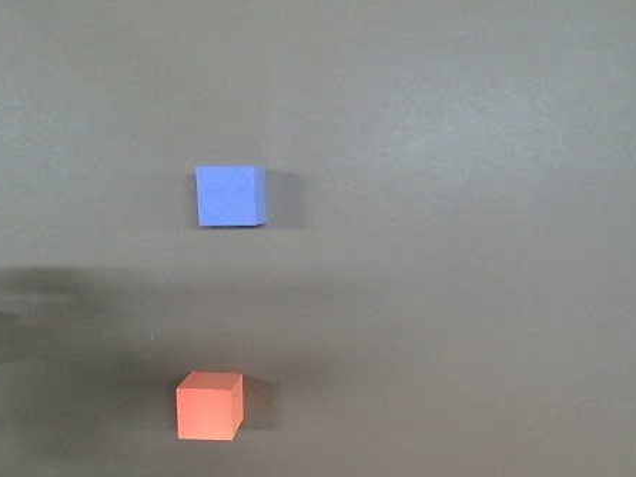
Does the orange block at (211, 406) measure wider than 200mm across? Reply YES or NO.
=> NO
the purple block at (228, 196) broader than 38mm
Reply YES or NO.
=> YES
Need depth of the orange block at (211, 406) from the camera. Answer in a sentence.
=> The orange block at (211, 406) lies at roughly 611mm from the camera.
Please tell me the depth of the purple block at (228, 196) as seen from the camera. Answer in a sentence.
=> The purple block at (228, 196) appears at a camera distance of 565mm.
